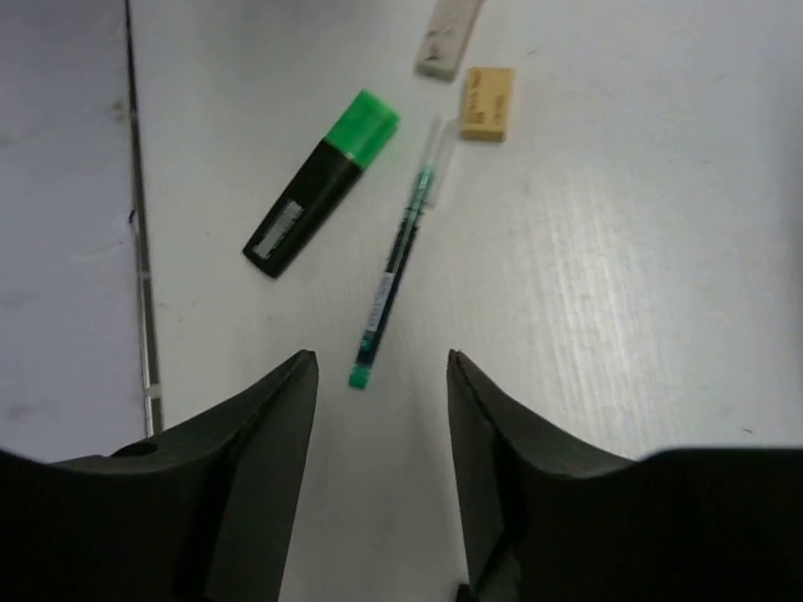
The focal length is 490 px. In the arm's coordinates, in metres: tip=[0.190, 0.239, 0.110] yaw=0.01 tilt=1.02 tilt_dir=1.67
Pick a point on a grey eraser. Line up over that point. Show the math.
Grey eraser: at (439, 53)
Going straight down, the gripper lands at: (417, 367)
Gap right in the picture ≈ 0.013 m
Gap up in the picture ≈ 0.155 m
Picture right, in the arm's axes = (cos(yaw), sin(yaw)) = (cos(0.01), sin(0.01)) = (1.000, 0.010)
Picture up, in the arm's axes = (-sin(yaw), cos(yaw)) = (-0.010, 1.000)
Move = gap right × picture right + gap up × picture up = 0.013 × (1.000, 0.010) + 0.155 × (-0.010, 1.000) = (0.011, 0.155) m
New position = tip + move = (0.190, 0.239) + (0.011, 0.155) = (0.201, 0.394) m
Length of the move = √(0.011² + 0.155²) = 0.155 m
Lined up already (within 0.02 m)? 0.155 ≥ 0.02, so no
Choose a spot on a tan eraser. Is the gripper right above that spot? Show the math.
Tan eraser: at (489, 84)
Going straight down, the gripper lands at: (417, 367)
Gap right in the picture ≈ 0.037 m
Gap up in the picture ≈ 0.137 m
Picture right, in the arm's axes = (cos(yaw), sin(yaw)) = (cos(0.01), sin(0.01)) = (1.000, 0.010)
Picture up, in the arm's axes = (-sin(yaw), cos(yaw)) = (-0.010, 1.000)
Move = gap right × picture right + gap up × picture up = 0.037 × (1.000, 0.010) + 0.137 × (-0.010, 1.000) = (0.036, 0.137) m
New position = tip + move = (0.190, 0.239) + (0.036, 0.137) = (0.226, 0.376) m
Length of the move = √(0.036² + 0.137²) = 0.142 m
Lined up (within 0.02 m)? 0.142 ≥ 0.02, so no
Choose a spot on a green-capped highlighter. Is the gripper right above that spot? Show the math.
Green-capped highlighter: at (366, 126)
Going straight down, the gripper lands at: (417, 367)
Gap right in the picture ≈ -0.024 m
Gap up in the picture ≈ 0.118 m
Picture right, in the arm's axes = (cos(yaw), sin(yaw)) = (cos(0.01), sin(0.01)) = (1.000, 0.010)
Picture up, in the arm's axes = (-sin(yaw), cos(yaw)) = (-0.010, 1.000)
Move = gap right × picture right + gap up × picture up = -0.024 × (1.000, 0.010) + 0.118 × (-0.010, 1.000) = (-0.025, 0.118) m
New position = tip + move = (0.190, 0.239) + (-0.025, 0.118) = (0.165, 0.357) m
Length of the move = √((-0.025)² + 0.118²) = 0.121 m
Lined up (within 0.02 m)? 0.121 ≥ 0.02, so no
